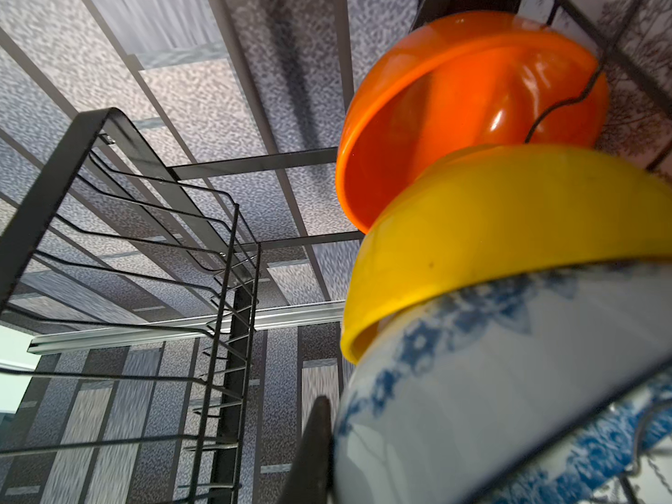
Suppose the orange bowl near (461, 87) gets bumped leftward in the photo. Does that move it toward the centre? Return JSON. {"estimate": "yes"}
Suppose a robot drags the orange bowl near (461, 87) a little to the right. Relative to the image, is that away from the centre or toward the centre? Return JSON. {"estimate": "away from the centre"}
